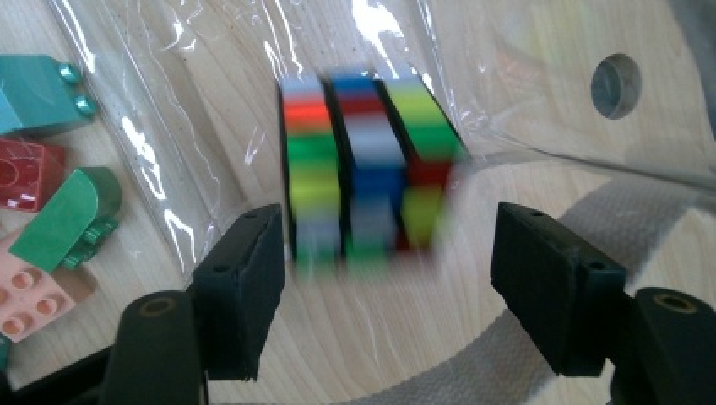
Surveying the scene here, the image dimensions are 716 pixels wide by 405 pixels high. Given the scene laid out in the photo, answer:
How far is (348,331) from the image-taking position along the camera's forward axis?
0.246 m

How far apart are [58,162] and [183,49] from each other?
84mm

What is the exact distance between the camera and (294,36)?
0.210 metres

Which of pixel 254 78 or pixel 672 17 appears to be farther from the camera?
pixel 672 17

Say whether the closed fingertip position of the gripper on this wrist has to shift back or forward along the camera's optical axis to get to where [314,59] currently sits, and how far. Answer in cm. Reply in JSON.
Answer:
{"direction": "forward", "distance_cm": 10.2}

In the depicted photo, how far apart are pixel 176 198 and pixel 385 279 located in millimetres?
138

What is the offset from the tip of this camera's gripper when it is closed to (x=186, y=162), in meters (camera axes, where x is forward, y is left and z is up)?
(0.092, 0.104, 0.029)

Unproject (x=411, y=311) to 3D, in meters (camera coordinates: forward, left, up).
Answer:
(0.256, -0.037, -0.076)

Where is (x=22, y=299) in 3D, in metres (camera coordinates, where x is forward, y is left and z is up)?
(0.175, 0.160, -0.046)

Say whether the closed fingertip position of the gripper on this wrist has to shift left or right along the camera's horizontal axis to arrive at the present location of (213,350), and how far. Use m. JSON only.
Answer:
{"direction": "left", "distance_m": 0.036}

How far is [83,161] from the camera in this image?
0.629 feet

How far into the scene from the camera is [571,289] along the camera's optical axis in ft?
0.224

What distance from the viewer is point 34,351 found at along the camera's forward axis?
19.9cm

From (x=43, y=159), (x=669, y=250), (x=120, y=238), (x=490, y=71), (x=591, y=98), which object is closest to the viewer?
(x=43, y=159)

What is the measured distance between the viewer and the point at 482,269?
266 mm

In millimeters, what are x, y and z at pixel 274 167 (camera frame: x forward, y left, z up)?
(218, 49, 20)

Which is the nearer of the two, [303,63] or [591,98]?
[303,63]

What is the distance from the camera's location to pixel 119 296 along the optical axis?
0.675 feet

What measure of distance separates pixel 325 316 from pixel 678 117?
32.0 centimetres

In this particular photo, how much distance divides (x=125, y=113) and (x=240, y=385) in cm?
17.4

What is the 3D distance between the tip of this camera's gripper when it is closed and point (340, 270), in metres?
0.132

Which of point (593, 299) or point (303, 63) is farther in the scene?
point (303, 63)

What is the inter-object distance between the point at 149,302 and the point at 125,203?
0.164m

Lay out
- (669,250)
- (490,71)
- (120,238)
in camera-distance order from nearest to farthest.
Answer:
(120,238) → (490,71) → (669,250)

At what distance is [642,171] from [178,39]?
0.345 m

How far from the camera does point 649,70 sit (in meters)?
0.281

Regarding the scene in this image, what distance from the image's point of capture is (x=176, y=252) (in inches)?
8.27
